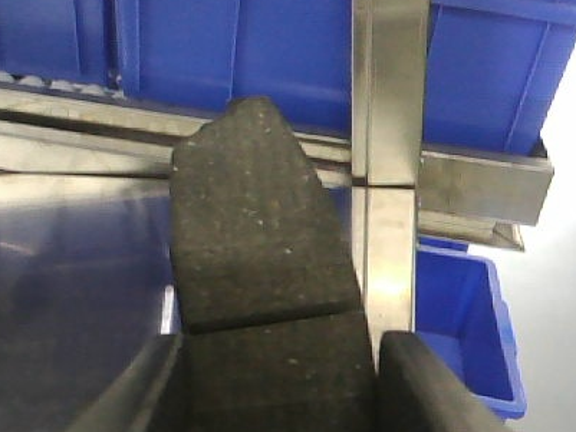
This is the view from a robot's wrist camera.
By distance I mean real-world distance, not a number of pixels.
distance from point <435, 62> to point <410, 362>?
About 63.5 centimetres
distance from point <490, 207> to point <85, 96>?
About 43.2 centimetres
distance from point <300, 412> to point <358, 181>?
About 57.1 centimetres
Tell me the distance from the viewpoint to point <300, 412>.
About 11.4 centimetres
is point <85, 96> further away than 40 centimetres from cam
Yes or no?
Yes
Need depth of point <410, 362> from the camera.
About 10.7 centimetres
